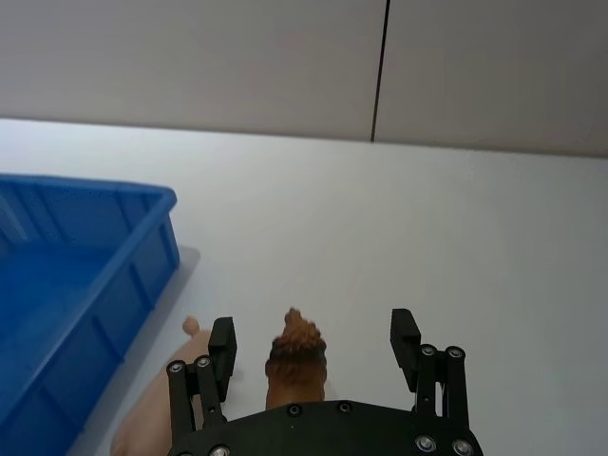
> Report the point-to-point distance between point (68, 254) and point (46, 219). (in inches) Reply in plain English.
It comes to 1.4 in.
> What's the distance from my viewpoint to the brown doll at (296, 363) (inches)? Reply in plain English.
The camera is 7.5 in from the brown doll at (296, 363).
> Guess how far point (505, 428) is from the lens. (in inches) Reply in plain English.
9.0 in from the camera.
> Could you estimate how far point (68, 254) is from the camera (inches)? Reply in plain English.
It's roughly 13.6 in from the lens.
